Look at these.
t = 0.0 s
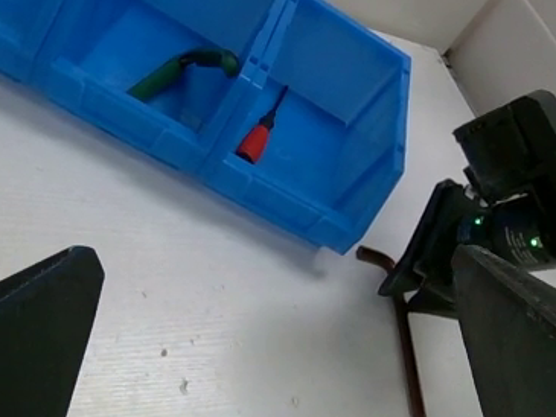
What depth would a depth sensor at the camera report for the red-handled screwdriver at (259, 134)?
58.8 centimetres.

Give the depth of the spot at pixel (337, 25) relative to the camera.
62.8 centimetres.

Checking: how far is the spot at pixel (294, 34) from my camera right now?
64.3 centimetres.

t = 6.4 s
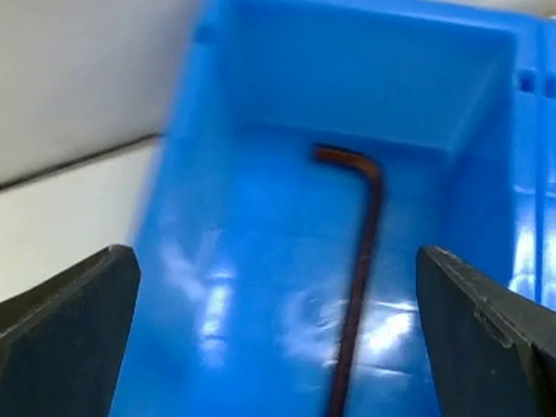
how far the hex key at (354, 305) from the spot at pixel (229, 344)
6.9 centimetres.

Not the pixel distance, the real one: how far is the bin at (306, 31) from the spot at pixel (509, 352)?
21.6 centimetres.

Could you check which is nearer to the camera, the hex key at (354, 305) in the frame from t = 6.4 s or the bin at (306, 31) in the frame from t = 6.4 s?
The bin.

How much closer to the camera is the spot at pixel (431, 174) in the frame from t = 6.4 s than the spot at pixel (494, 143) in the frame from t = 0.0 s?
5.5 centimetres.

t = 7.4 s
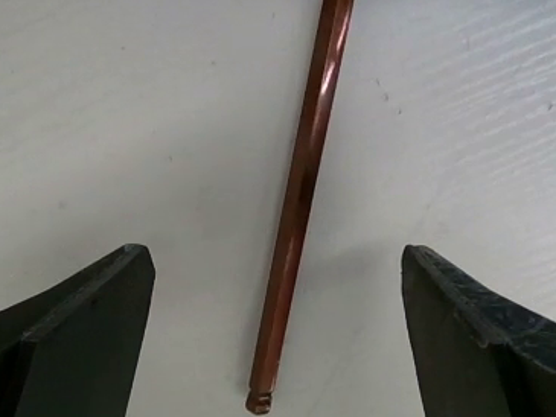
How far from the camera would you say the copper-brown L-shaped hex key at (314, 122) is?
16.4 centimetres.

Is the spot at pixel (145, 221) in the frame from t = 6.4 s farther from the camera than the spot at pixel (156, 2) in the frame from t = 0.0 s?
No.

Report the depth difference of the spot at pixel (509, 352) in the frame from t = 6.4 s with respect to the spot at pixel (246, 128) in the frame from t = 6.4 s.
-27.2 centimetres.

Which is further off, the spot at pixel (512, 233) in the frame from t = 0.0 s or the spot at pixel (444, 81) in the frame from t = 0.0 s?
The spot at pixel (444, 81) in the frame from t = 0.0 s.

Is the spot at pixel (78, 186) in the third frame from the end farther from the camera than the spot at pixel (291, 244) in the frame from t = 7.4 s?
Yes.

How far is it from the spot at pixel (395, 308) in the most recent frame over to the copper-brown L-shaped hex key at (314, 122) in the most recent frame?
6.2 centimetres.

